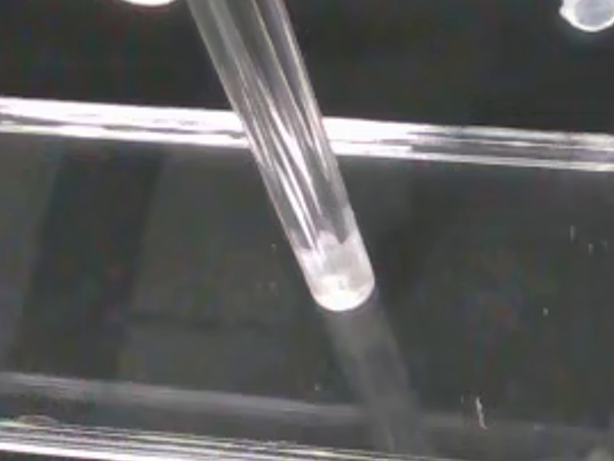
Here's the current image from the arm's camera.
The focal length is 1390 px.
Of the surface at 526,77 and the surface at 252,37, the surface at 526,77 is lower.
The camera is 301 millimeters above the table.
